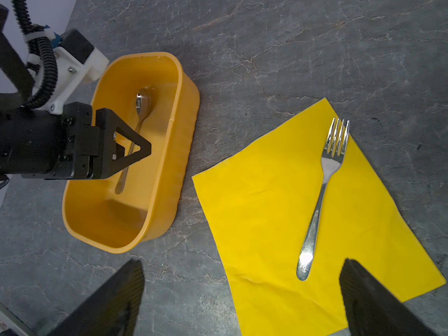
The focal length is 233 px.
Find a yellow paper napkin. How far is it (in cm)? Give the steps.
Position in the image: (264, 209)
Endpoints: (229, 284), (386, 189)
Apparent size = √((386 - 229)² + (284 - 189)²) = 184 px
Actual size ≈ 19.7 cm
Depth = focal length · actual size / apparent size = 233 · 19.7 / 184 = 24.9 cm
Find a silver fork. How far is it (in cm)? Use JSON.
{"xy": [322, 199], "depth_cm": 25.1}
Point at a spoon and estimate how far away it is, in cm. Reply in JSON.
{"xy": [144, 105], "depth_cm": 38.2}
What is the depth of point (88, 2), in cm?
56.8
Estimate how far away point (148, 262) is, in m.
0.32
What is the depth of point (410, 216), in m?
0.22
